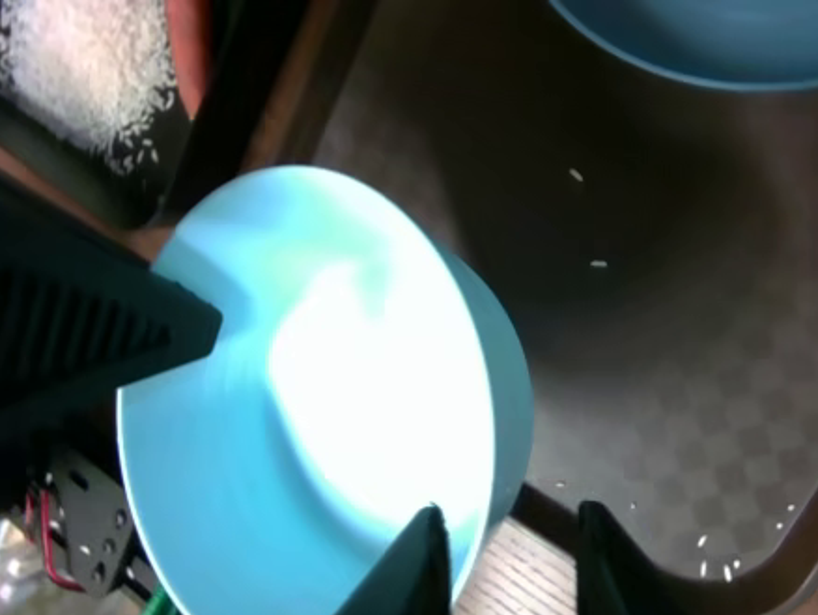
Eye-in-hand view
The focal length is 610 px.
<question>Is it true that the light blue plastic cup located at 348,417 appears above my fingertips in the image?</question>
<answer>Yes.</answer>
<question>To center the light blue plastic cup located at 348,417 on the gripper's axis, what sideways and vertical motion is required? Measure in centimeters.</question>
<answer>The gripper should go 4.7 centimetres to the left and 3.0 centimetres down.</answer>
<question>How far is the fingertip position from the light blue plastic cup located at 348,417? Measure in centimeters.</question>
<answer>Looks like 10.3 centimetres.</answer>
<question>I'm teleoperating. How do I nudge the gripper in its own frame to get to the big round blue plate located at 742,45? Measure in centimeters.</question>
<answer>Using the gripper's own axes, the move from the fingertips to the big round blue plate located at 742,45 is 9.3 centimetres to the right, 7.6 centimetres up and 18.6 centimetres forward.</answer>
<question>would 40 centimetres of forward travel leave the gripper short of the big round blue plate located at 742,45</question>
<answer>No</answer>
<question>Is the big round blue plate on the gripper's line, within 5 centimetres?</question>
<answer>No</answer>
